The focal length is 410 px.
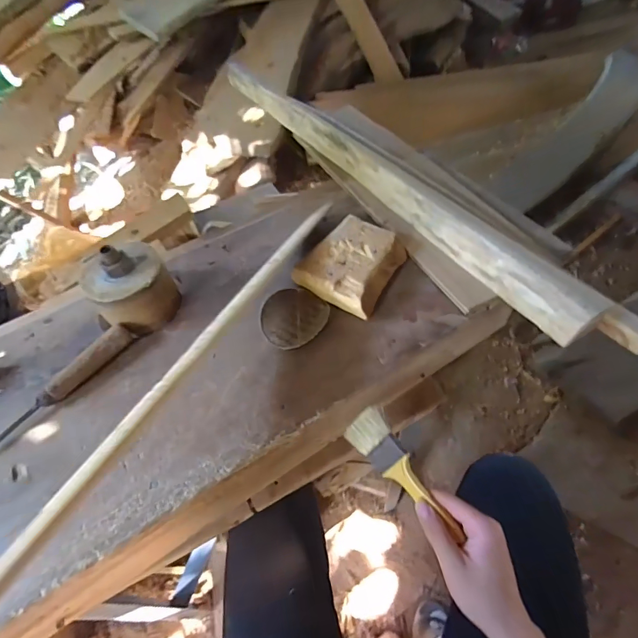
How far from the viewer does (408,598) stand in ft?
3.130

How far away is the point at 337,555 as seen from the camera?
1037 mm

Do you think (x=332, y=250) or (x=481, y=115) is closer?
(x=332, y=250)

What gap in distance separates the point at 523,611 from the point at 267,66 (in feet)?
6.715

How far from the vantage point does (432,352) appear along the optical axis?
1.683ft

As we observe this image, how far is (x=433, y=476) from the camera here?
3.598 ft

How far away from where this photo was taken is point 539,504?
568 mm

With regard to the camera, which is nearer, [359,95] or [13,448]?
[13,448]

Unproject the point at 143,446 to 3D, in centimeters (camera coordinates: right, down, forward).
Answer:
(-19.4, 14.1, 45.2)

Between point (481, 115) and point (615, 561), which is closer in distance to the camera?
point (615, 561)

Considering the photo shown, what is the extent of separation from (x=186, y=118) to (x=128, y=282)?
6.725 ft

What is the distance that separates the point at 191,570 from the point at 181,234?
2.320 feet

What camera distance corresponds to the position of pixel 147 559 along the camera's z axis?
48.0cm

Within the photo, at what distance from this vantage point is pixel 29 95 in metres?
1.752

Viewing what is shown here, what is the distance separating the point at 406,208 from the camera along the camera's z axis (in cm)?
59.2

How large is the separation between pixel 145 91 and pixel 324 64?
894 mm

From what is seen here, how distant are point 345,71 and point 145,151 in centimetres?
115.0

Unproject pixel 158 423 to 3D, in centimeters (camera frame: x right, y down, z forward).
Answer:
(-18.2, 11.9, 46.5)

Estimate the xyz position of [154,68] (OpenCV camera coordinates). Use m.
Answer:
(-0.805, -1.225, 2.000)

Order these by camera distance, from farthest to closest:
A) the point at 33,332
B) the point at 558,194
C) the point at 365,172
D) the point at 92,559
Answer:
1. the point at 558,194
2. the point at 365,172
3. the point at 33,332
4. the point at 92,559

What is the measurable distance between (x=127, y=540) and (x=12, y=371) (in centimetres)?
28.7

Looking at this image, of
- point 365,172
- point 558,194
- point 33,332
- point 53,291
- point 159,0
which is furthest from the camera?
point 159,0

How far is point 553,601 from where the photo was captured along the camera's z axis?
51.3cm
